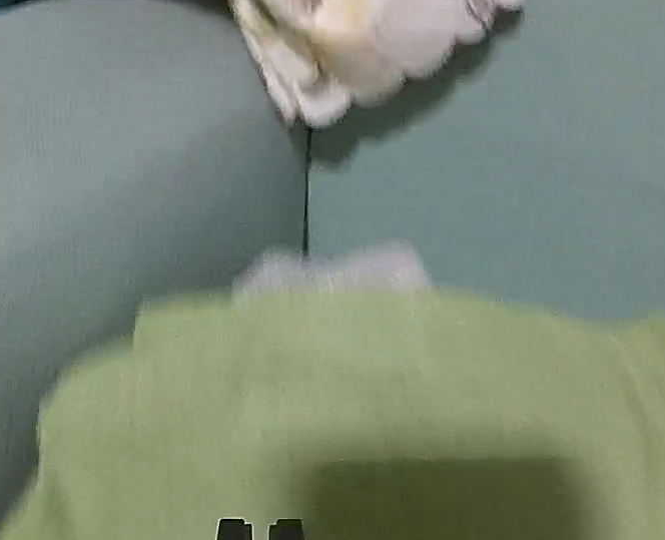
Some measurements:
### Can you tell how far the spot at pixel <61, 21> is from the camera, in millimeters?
276

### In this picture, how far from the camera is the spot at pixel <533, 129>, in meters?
0.40

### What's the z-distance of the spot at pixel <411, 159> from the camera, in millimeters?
432

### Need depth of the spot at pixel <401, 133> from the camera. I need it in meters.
0.43

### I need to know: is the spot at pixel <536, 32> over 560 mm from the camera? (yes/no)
no

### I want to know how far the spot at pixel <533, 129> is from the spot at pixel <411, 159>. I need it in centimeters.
9

